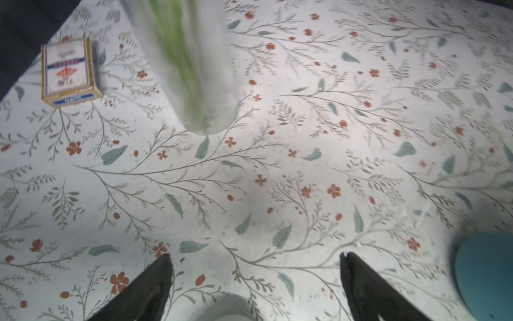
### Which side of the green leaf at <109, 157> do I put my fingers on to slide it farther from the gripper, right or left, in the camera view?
right

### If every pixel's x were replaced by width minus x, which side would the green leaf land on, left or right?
right

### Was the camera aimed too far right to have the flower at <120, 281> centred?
yes

